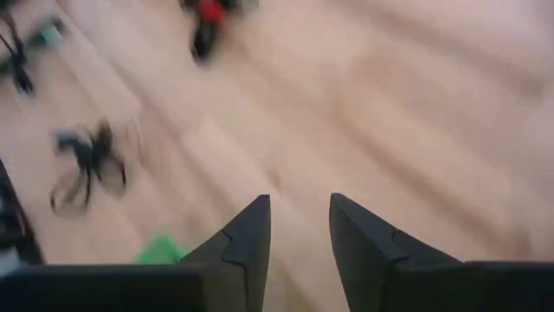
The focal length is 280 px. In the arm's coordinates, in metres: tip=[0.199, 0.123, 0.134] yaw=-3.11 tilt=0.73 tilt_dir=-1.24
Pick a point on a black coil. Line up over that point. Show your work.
Black coil: at (85, 165)
Where the gripper would land: (331, 232)
Offset right in the picture ≈ -0.274 m
Offset up in the picture ≈ 0.079 m
Picture right, in the arm's axes = (cos(yaw), sin(yaw)) = (cos(-3.11), sin(-3.11)) = (-1.000, -0.032)
Picture up, in the arm's axes = (-sin(yaw), cos(yaw)) = (0.032, -1.000)
Move = offset right × picture right + offset up × picture up = -0.274 × (-1.000, -0.032) + 0.079 × (0.032, -1.000) = (0.277, -0.070) m
Target = tip + move = (0.199, 0.123) + (0.277, -0.070) = (0.476, 0.053) m
Distance to move = √(0.277² + (-0.070)²) = 0.286 m
Lined up before moving (within 0.02 m)? 0.286 ≥ 0.02, so no
